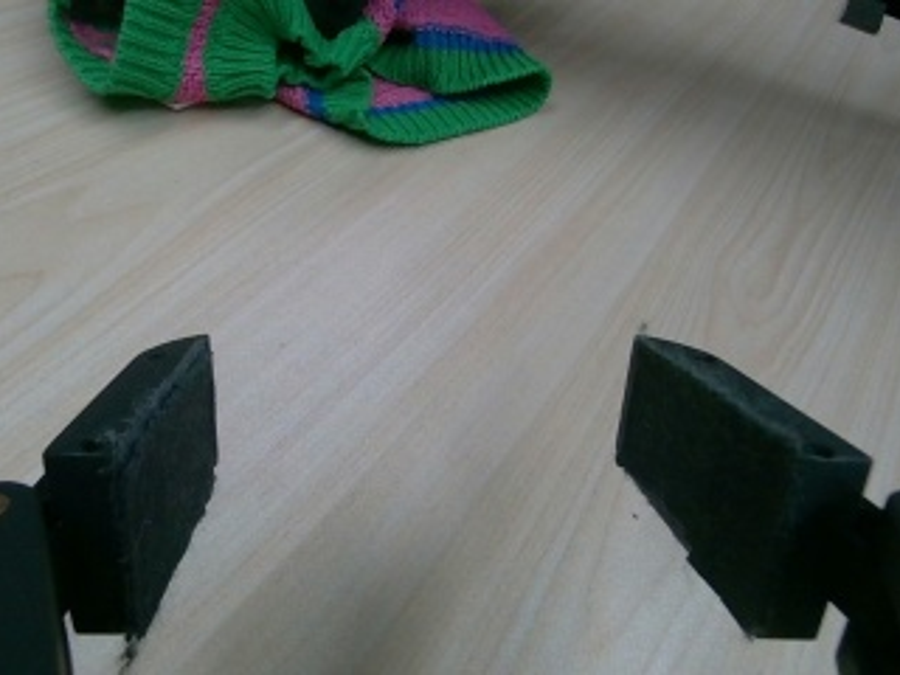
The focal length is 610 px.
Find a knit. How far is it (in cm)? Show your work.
Location: (420, 77)
Edge pixels: (74, 71), (547, 71)
Span in pixels = 547 − 74 = 473 px
Real span ≈ 18.0 cm
Depth = focal length × real span / span in pixels = 610 × 18.0 / 473 = 23.2 cm
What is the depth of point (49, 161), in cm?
19.9
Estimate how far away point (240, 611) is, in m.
0.13
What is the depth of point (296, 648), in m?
0.12
